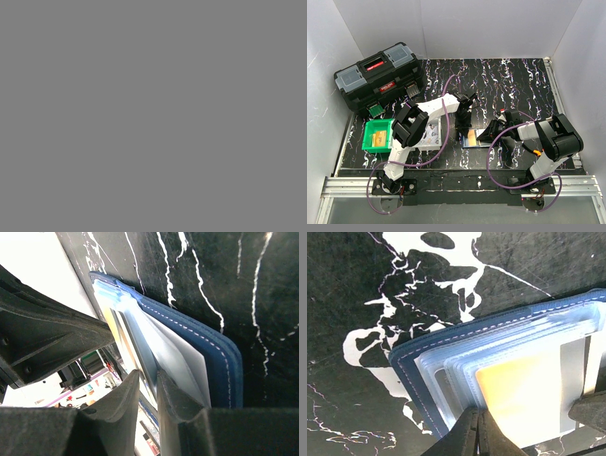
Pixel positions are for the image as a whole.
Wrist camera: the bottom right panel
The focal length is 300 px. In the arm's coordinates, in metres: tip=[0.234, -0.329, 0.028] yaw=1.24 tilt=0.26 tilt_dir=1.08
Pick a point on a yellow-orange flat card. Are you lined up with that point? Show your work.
Yellow-orange flat card: pixel (526, 396)
Going straight down, the gripper lands at: (470, 393)
Gap right in the picture ≈ 0.024 m
Gap up in the picture ≈ 0.009 m
Picture right, in the arm's axes = (cos(yaw), sin(yaw)) = (cos(1.24), sin(1.24)) = (0.325, 0.946)
Picture up, in the arm's axes = (-sin(yaw), cos(yaw)) = (-0.946, 0.325)
Move = gap right · picture right + gap up · picture up = 0.024 · (0.325, 0.946) + 0.009 · (-0.946, 0.325) = (-0.001, 0.026) m
Target = tip + move = (0.234, -0.329) + (-0.001, 0.026) = (0.233, -0.303) m
Distance to move = √((-0.001)² + 0.026²) = 0.026 m
Lined up (within 0.02 m)? 0.026 ≥ 0.02, so no
